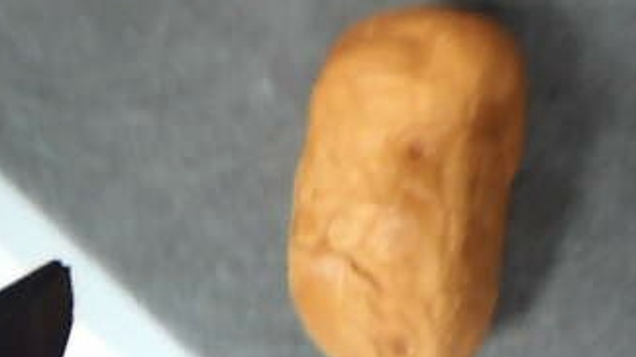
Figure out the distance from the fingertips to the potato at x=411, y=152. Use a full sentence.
Right now, the potato at x=411, y=152 is 7.1 cm from the gripper tips.
